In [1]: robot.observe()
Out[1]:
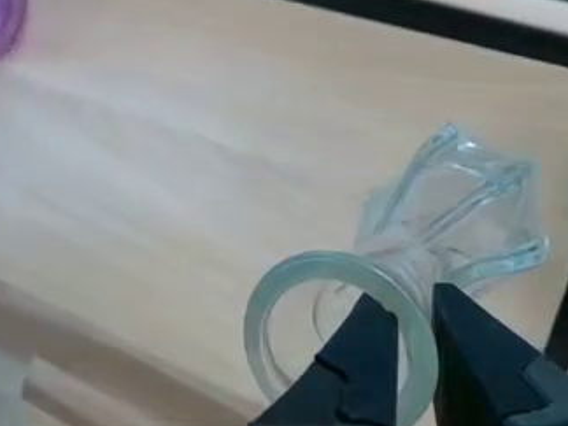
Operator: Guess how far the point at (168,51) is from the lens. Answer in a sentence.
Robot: Seen from the camera, the point at (168,51) lies at a depth of 31.2 cm.
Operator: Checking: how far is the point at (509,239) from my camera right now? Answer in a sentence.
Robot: The range from the camera to the point at (509,239) is 22.9 cm.
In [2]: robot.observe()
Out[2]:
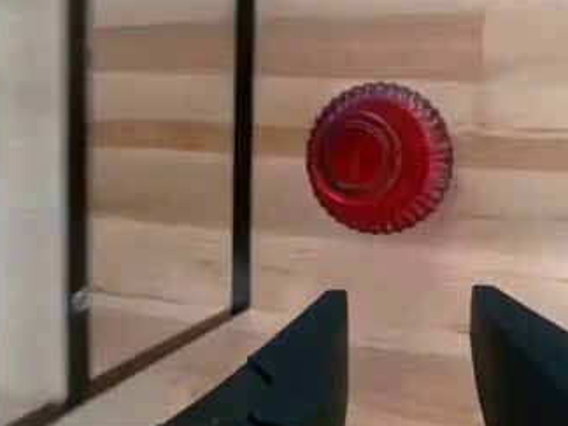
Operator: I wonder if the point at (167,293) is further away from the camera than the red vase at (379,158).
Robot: Yes
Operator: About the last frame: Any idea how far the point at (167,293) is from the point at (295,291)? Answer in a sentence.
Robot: Between the point at (167,293) and the point at (295,291), the distance is 8.0 cm.
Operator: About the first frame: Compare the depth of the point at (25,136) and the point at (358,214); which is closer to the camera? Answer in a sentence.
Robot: In the depth comparison of the point at (25,136) and the point at (358,214), the closer one is the point at (358,214).
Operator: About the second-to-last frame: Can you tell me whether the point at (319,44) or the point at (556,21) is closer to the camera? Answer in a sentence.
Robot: Comparing the point at (319,44) and the point at (556,21), the smaller distance from the camera belongs to the point at (319,44).
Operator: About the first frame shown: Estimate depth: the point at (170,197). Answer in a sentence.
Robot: The point at (170,197) appears at a camera distance of 31.0 cm.
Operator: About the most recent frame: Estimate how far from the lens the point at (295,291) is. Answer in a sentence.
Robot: The point at (295,291) appears at a camera distance of 32.6 cm.
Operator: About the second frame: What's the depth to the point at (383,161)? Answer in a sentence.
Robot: Measured from the camera, the point at (383,161) is 19.6 cm away.
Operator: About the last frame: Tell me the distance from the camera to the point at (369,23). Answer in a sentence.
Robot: Measured from the camera, the point at (369,23) is 30.1 cm away.
